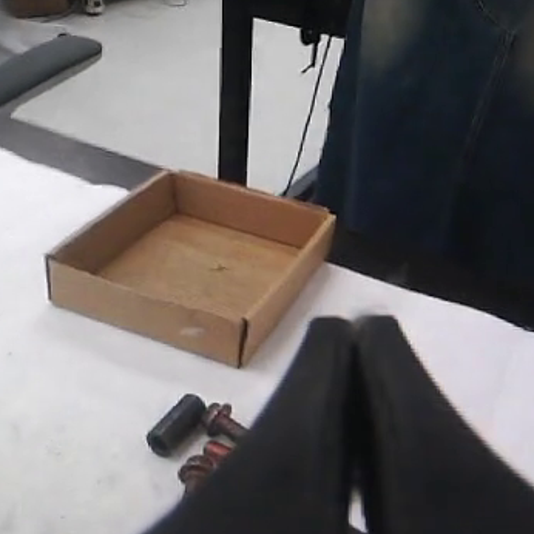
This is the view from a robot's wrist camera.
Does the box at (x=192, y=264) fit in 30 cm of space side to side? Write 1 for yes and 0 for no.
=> 1
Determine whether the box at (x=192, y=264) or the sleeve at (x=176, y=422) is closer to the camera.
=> sleeve
